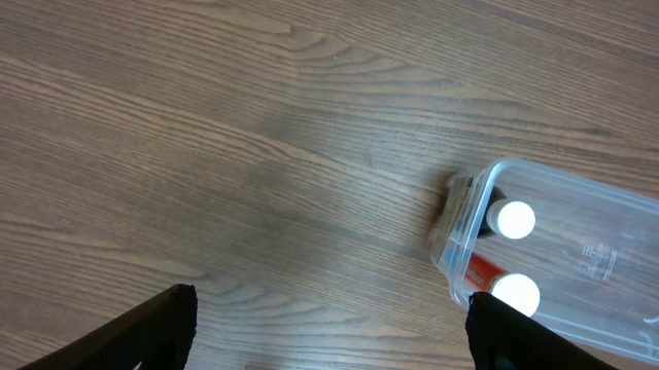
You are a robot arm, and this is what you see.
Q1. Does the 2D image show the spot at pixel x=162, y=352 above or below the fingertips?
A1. In the 2D image, the spot at pixel x=162, y=352 is below the fingertips.

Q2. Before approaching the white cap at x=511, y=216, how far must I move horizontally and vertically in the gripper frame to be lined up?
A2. You'd move 14.0 cm right and 6.2 cm down.

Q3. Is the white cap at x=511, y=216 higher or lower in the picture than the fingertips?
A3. The white cap at x=511, y=216 is higher in the picture.

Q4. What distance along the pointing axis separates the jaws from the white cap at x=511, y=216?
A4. About 15.0 cm, forward only.

